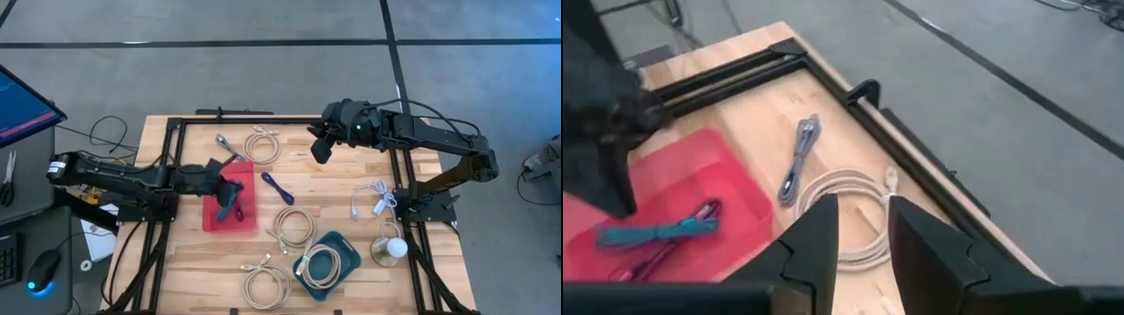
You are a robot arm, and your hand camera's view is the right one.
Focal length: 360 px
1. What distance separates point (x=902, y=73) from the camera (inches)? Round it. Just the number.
85
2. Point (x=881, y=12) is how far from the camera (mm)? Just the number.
2642
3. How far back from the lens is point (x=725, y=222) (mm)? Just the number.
502
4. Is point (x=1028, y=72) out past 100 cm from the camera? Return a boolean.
True
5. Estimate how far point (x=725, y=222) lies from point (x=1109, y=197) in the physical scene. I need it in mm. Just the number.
1710
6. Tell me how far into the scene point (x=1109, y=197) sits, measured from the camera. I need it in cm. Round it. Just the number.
161
